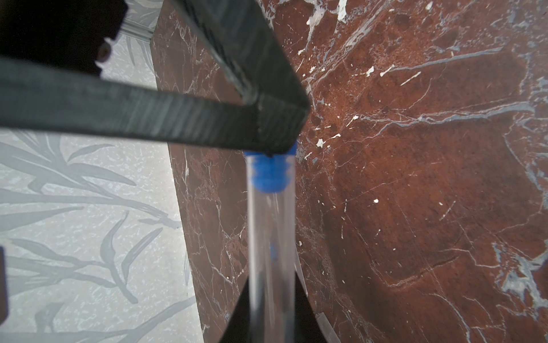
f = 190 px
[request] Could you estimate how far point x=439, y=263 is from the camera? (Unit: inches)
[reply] Roughly 6.3 inches.
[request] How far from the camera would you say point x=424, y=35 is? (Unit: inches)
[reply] Its depth is about 6.1 inches.
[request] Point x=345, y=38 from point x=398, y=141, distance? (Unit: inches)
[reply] It's about 4.5 inches.
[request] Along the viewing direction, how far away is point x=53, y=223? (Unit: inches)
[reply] Depth: 16.7 inches.
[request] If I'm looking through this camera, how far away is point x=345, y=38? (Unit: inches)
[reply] Roughly 7.8 inches from the viewpoint.
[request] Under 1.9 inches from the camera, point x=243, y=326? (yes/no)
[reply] no
